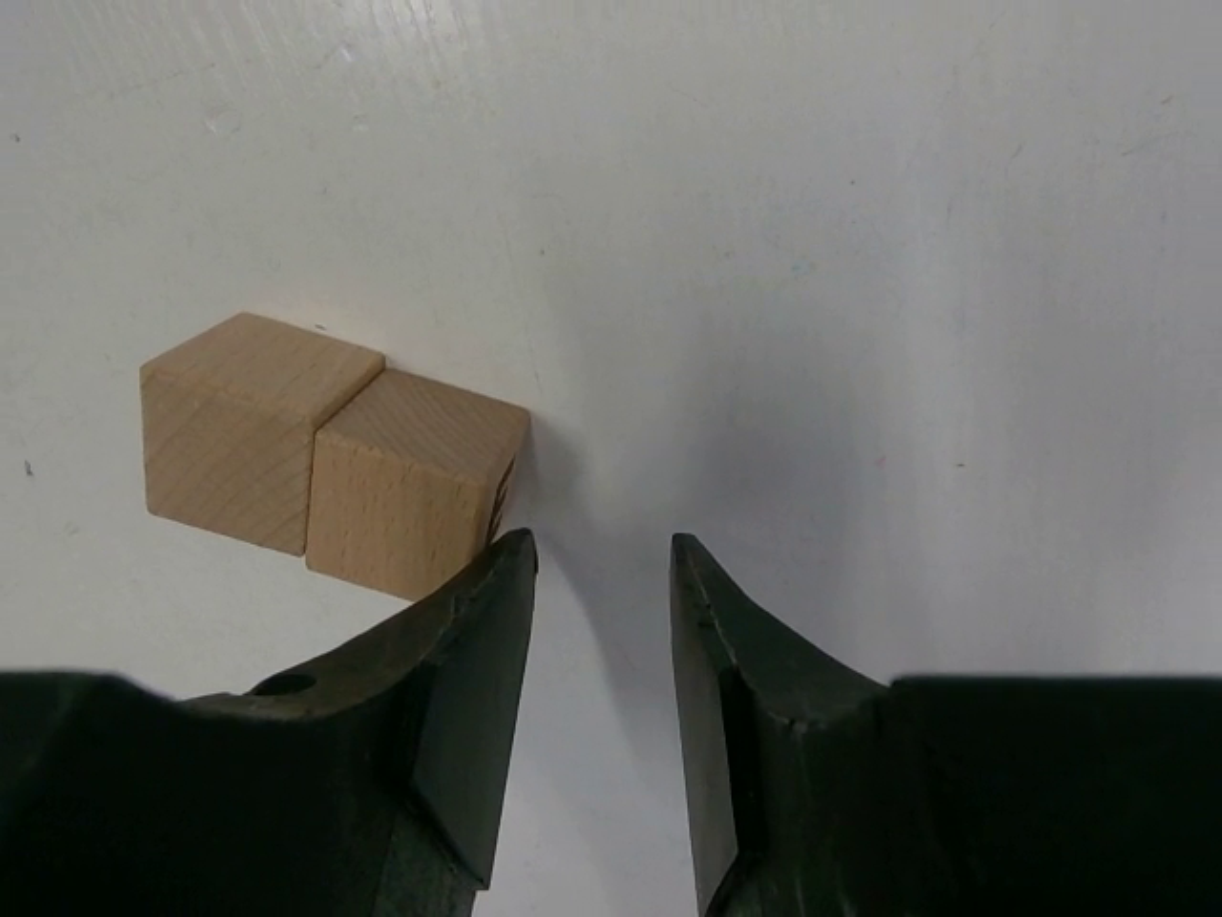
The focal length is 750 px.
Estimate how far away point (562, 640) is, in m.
0.174
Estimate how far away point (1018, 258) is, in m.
0.123
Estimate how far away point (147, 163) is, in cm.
13.3
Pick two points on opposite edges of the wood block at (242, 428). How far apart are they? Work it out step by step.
True size ≈ 4.0 cm
Opposite edges: (212, 529), (276, 321)
Size in the image = √((276 − 212)² + (529 − 321)²) = 218 px
